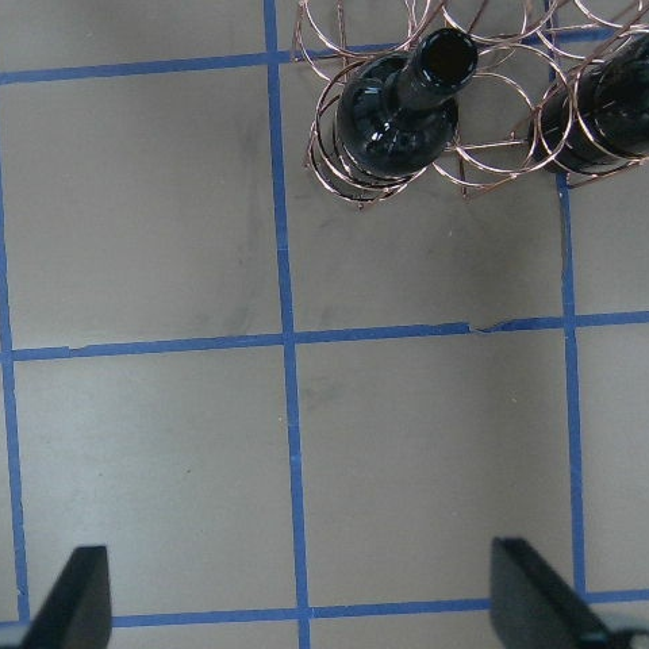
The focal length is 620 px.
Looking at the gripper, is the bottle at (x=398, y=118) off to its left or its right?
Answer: Right.
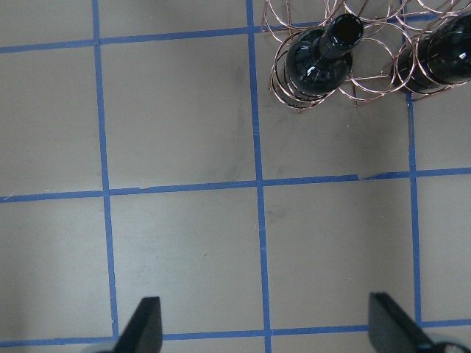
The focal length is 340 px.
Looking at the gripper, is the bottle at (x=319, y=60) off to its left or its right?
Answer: Right.
